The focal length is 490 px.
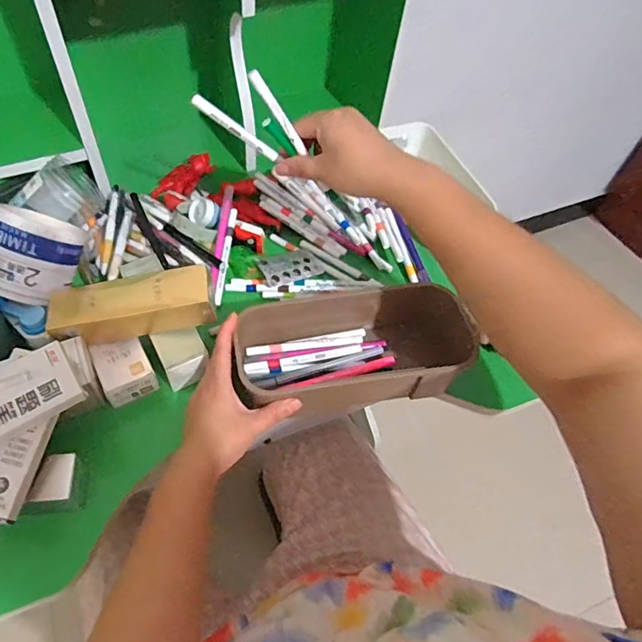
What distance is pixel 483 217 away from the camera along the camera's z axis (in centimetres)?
41.7

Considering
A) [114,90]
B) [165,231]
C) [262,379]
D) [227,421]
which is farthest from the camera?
[114,90]

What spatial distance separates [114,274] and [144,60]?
1.200 feet

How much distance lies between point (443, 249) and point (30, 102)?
63.8 cm

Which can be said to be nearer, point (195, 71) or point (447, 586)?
point (447, 586)

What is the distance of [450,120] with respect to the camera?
74.4 cm

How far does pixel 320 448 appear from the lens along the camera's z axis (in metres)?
0.686

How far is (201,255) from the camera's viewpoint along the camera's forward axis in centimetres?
60.8

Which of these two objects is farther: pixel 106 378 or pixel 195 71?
pixel 195 71

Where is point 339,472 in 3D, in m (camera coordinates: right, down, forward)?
(0.018, 0.201, 0.659)

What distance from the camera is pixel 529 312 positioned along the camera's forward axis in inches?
16.06

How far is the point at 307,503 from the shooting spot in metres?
0.648

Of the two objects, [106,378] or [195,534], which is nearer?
[195,534]

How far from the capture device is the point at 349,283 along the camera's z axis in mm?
629

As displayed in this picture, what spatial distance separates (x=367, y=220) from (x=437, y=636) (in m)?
0.481

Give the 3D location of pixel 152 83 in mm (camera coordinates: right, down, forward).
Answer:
(-264, -366, 722)

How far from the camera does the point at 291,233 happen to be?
0.672 metres

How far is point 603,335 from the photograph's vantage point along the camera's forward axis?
0.385 metres

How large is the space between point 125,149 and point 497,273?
0.575 metres

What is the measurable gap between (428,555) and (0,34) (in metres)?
0.864

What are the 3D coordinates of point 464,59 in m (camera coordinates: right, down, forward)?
(0.187, -0.355, 0.690)

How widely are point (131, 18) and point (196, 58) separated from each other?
107 mm

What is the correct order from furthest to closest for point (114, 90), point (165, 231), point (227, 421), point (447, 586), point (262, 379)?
1. point (114, 90)
2. point (165, 231)
3. point (262, 379)
4. point (227, 421)
5. point (447, 586)
